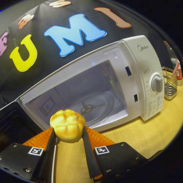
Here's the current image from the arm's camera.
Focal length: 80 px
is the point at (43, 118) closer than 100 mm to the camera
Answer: no
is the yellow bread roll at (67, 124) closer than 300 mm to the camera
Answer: yes
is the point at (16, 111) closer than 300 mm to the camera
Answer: yes
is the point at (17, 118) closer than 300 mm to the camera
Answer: yes
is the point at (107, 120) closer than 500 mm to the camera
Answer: yes
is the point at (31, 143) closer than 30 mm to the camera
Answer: no
